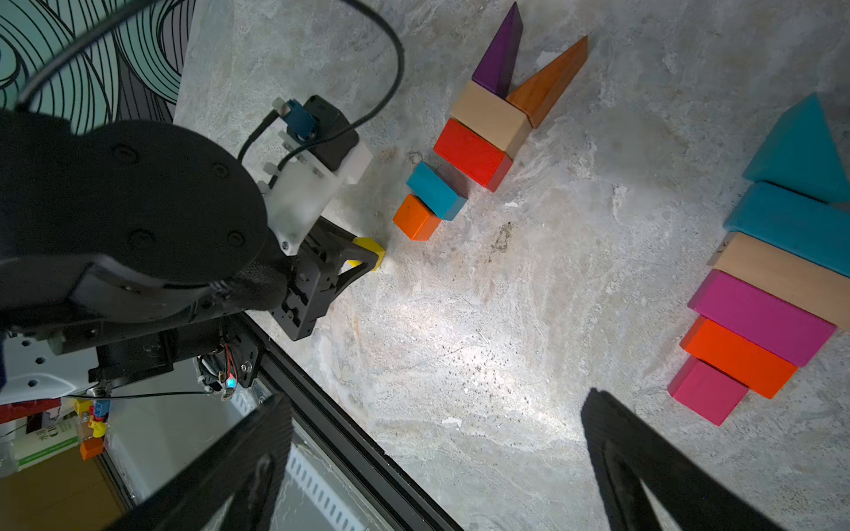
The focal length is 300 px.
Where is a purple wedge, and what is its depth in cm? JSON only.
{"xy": [500, 55], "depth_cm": 24.1}
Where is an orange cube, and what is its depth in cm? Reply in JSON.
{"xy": [416, 217], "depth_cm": 27.4}
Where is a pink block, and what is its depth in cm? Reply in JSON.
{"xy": [706, 391], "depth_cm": 19.6}
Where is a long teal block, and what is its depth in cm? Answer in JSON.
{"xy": [782, 220], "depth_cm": 17.7}
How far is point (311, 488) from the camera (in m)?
0.368
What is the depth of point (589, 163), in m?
0.235
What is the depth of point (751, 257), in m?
0.185
